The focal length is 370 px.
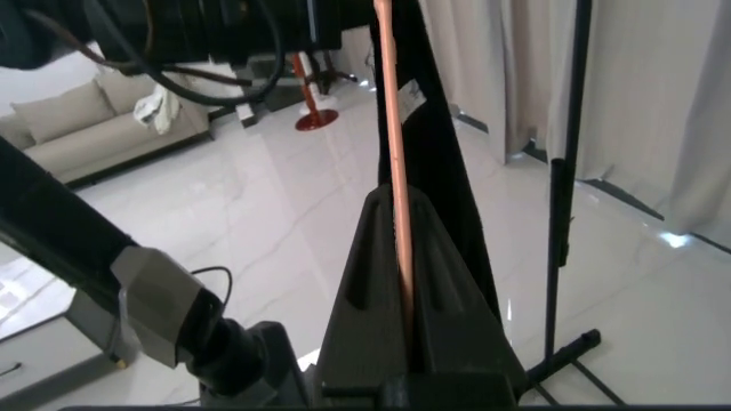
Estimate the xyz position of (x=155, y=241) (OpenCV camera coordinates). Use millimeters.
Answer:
(-1351, 255, 2408)

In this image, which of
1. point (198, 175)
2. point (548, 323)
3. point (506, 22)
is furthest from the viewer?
point (198, 175)

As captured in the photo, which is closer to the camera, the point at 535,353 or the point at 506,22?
the point at 535,353

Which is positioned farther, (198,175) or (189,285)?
(198,175)

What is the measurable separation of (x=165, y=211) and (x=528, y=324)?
8.380 feet

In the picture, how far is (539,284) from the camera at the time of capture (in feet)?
4.389

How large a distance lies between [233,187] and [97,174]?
6.071 feet

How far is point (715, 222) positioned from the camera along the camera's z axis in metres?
1.250

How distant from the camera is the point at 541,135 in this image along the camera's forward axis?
1.872 m

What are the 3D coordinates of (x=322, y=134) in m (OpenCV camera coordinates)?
(-0.309, -0.550, 2.952)

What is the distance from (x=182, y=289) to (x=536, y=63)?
5.763 ft

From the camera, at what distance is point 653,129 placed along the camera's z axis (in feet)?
4.283

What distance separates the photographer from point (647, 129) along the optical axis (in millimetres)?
1329

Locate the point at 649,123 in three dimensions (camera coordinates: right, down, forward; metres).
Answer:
(1.040, -0.284, 1.308)

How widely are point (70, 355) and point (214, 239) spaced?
2.961ft

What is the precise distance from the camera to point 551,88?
5.427 feet

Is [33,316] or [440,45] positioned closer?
[33,316]

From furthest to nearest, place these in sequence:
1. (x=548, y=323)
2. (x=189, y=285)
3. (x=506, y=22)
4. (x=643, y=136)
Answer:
(x=506, y=22) > (x=643, y=136) > (x=548, y=323) > (x=189, y=285)

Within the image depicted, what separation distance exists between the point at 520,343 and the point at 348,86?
3.030 m

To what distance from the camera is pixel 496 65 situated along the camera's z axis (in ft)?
5.767

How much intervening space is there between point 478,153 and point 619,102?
82.4cm

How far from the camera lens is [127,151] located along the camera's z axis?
3.334 metres

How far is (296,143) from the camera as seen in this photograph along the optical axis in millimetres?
2971
